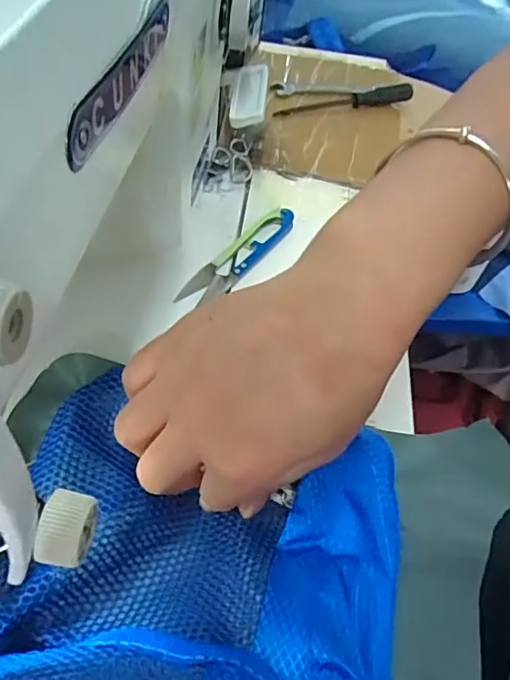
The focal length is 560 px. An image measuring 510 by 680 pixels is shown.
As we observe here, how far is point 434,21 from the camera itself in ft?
3.528

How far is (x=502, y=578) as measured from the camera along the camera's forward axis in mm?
457

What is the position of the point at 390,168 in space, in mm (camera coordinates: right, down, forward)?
(57, -73, 237)

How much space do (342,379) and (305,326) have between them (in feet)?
0.078

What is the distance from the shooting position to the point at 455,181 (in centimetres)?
22.4

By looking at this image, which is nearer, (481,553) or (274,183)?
(481,553)

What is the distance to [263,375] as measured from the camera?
207 millimetres

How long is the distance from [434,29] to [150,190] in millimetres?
1000

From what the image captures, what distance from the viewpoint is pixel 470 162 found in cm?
22.4

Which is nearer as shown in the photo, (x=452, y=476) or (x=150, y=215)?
(x=452, y=476)

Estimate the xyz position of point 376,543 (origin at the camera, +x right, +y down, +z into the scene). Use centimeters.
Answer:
(5.6, 9.3, 25.9)

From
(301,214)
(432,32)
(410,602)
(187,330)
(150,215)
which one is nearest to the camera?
(187,330)

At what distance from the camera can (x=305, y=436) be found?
0.662ft

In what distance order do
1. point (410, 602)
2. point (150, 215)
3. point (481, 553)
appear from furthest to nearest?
point (150, 215), point (481, 553), point (410, 602)

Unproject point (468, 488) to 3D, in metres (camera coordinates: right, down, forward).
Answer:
(0.116, 0.081, 0.309)

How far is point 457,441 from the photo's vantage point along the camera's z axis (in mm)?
324

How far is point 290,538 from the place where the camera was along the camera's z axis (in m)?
0.265

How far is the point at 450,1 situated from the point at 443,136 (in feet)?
3.488

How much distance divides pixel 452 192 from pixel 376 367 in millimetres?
79

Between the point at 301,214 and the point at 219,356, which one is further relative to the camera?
the point at 301,214

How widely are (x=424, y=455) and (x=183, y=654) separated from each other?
0.569 feet

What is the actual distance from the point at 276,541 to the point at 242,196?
27.9cm

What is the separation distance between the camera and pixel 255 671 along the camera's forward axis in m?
0.200
